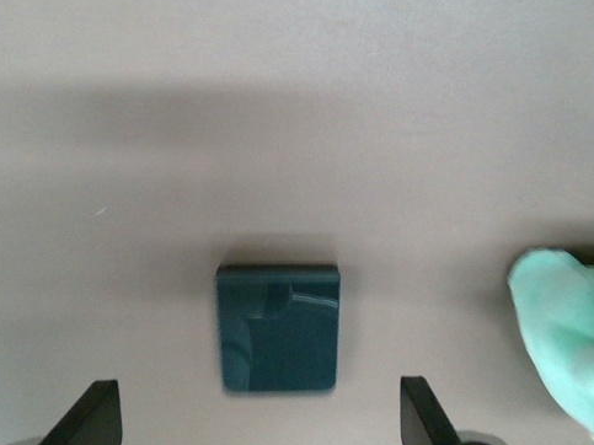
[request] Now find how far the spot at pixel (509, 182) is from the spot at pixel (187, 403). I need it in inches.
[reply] I get 9.4 inches.
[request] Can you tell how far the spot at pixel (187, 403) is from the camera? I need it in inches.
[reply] It's roughly 12.2 inches from the lens.
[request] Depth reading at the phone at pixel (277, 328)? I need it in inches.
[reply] Around 10.9 inches.
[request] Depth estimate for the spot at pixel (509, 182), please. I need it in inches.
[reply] Somewhere near 10.4 inches.
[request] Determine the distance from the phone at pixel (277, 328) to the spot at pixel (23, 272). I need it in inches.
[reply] About 6.0 inches, straight-line.
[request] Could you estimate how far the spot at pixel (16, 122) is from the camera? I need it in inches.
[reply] Approximately 9.7 inches.
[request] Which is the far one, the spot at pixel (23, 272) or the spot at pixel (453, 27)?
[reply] That would be the spot at pixel (23, 272).
